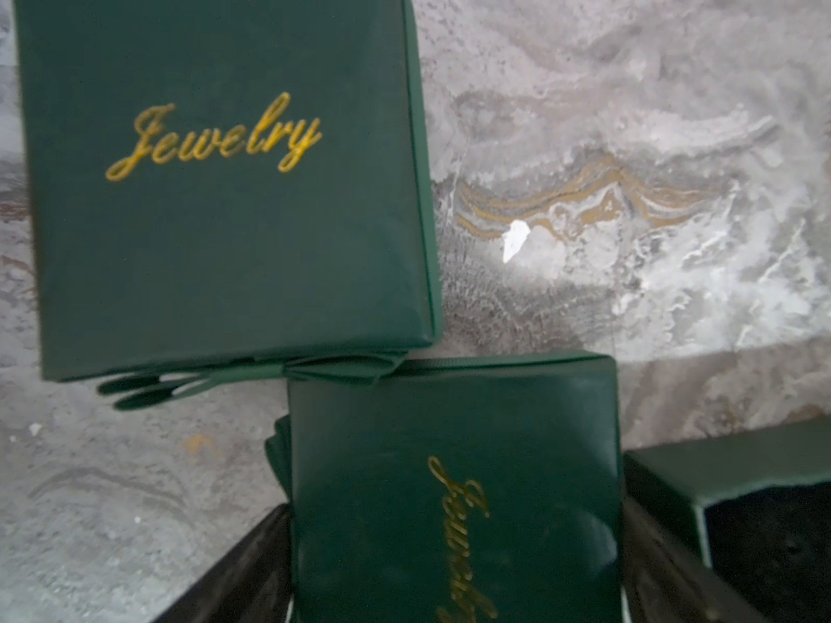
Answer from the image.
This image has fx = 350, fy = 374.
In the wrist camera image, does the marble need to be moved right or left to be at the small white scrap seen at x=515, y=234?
left
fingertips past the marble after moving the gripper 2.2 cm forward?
no
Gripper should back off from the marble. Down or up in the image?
down
